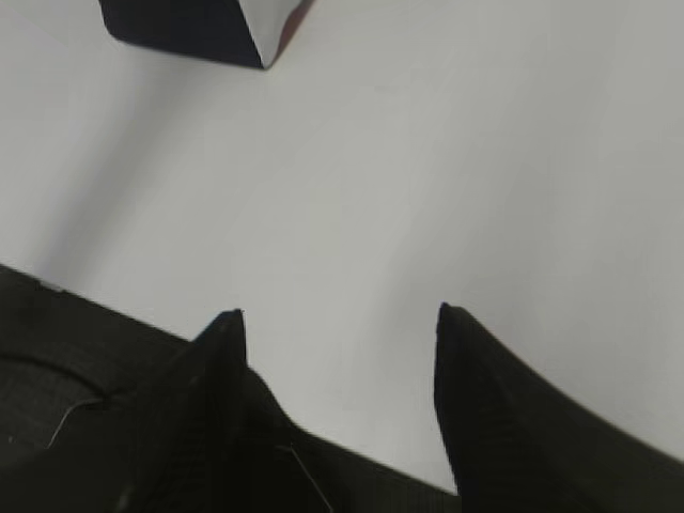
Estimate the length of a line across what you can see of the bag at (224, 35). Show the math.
True size: about 14.6 cm
Edge pixels: (110, 35), (294, 35)
Size in pixels = 294 - 110 = 184 px
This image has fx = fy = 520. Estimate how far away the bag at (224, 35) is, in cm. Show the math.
Distance = focal length * true size / size in pixels = 520 * 14.6 / 184 = 41.3 cm
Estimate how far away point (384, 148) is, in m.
0.402
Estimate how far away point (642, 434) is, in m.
0.324
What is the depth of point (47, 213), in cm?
40.7
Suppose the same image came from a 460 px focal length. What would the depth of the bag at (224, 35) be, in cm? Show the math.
Distance = focal length * true size / size in pixels = 460 * 14.6 / 184 = 36.5 cm
